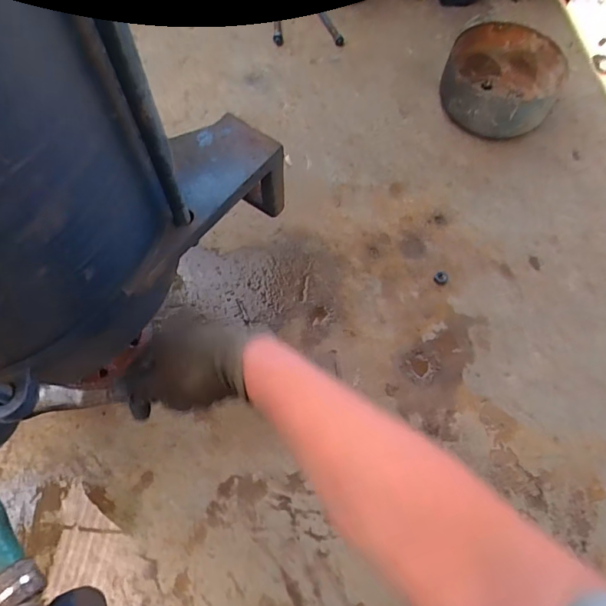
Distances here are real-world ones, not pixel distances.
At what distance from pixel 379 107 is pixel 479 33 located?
0.948 ft

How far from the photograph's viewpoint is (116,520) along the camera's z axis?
0.694 meters

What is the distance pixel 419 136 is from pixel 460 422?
65.4 centimetres

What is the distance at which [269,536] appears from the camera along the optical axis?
69.1 centimetres

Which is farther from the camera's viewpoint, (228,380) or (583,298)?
(583,298)

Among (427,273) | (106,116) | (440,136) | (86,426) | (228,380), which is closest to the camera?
(106,116)

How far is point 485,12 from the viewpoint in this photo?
1.252 metres

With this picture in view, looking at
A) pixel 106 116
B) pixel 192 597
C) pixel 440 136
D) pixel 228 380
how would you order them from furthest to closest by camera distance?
1. pixel 440 136
2. pixel 192 597
3. pixel 228 380
4. pixel 106 116

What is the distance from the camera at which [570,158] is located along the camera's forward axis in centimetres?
103.7

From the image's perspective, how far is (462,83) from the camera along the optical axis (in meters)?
0.966

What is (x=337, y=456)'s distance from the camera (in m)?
0.340

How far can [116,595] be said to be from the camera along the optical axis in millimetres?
653

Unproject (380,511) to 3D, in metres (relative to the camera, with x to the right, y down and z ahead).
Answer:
(0.054, 0.145, 0.317)

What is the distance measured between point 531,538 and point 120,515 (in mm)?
617

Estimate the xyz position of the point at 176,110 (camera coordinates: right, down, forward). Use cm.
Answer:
(-30.2, -45.9, 108.2)

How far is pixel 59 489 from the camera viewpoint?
0.706 m

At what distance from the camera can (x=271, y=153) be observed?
1.635 ft

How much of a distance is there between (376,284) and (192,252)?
14.23 inches

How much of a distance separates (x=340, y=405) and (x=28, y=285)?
0.246 meters

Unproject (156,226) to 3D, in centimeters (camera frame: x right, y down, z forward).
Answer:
(-14.3, -7.4, 44.3)

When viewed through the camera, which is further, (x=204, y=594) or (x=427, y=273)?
(x=427, y=273)

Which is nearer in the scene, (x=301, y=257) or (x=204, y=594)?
(x=204, y=594)

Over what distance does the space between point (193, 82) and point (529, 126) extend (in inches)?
31.39
